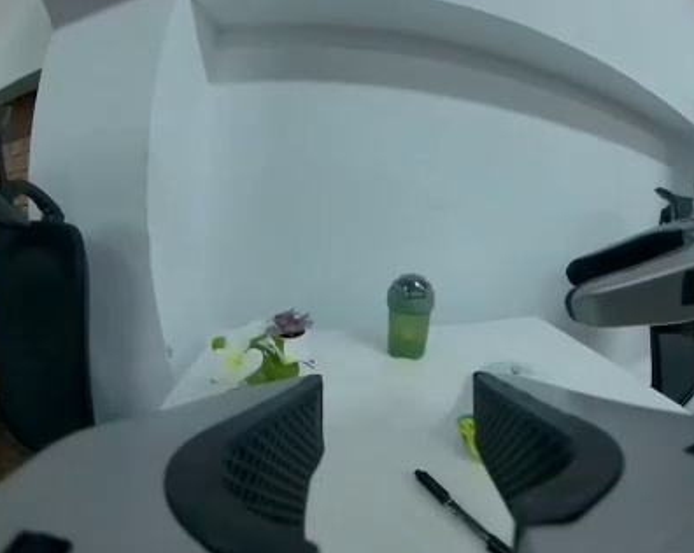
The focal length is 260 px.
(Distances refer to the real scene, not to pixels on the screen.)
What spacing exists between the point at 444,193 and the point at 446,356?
38.8 centimetres

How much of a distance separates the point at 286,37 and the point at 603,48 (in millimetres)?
826

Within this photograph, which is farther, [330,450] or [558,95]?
[558,95]

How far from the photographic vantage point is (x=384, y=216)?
0.62 metres

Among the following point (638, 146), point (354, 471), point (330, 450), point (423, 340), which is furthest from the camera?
point (638, 146)

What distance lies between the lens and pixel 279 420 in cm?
7.1

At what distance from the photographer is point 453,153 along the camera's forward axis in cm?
57.3

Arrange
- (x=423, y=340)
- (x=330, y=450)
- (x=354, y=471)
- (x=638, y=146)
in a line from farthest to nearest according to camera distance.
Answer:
(x=638, y=146) > (x=423, y=340) > (x=330, y=450) > (x=354, y=471)

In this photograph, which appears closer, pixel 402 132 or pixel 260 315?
pixel 402 132

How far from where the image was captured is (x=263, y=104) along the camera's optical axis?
54.6 cm

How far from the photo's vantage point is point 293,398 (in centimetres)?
7.7

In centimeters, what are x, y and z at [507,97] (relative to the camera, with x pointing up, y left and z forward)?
(48.2, -41.3, 52.5)

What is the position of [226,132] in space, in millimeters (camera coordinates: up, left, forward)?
(330, 296, 564)

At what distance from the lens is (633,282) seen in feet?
0.30

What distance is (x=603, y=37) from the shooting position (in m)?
0.32

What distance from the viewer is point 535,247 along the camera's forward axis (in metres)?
0.64

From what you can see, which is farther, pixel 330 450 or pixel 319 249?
pixel 319 249

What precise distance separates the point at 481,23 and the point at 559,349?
0.76 metres

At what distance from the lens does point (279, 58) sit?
0.51 m

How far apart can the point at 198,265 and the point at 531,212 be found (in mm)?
886

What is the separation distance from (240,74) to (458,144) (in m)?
0.56

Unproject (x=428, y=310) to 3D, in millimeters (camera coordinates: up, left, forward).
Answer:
(-62, -141, 449)

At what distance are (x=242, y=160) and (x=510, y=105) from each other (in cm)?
70.6
